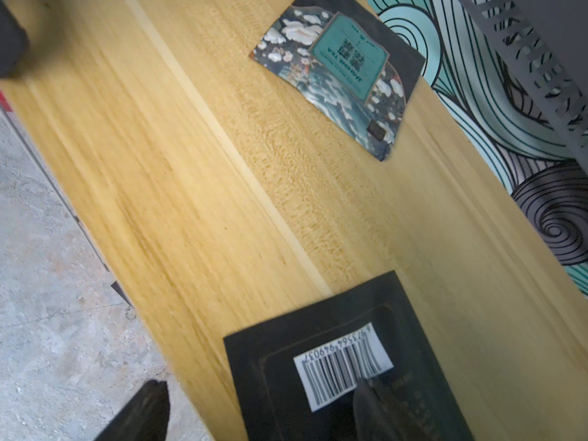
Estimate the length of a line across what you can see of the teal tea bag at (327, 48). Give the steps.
Real span ≈ 8.1 cm
Edges: (283, 12), (404, 110)
Span in pixels = √((404 − 283)² + (110 − 12)²) = 156 px
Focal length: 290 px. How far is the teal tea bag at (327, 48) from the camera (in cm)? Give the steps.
Distance = focal length × real span ÷ span in pixels = 290 × 8.1 ÷ 156 = 15.1 cm
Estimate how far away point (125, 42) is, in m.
0.112
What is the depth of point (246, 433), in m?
0.085
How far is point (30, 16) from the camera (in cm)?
10.2
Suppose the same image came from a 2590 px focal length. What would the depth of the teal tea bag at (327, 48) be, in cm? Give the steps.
Distance = focal length × real span ÷ span in pixels = 2590 × 8.1 ÷ 156 = 134.5 cm
